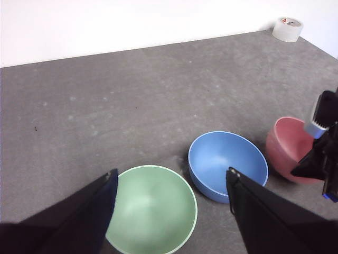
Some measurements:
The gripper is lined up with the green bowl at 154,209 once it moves 3 centimetres to the left and 22 centimetres down.
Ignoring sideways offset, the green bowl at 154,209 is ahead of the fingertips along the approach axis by 24 centimetres.
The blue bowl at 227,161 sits 40 centimetres from the gripper's fingertips.
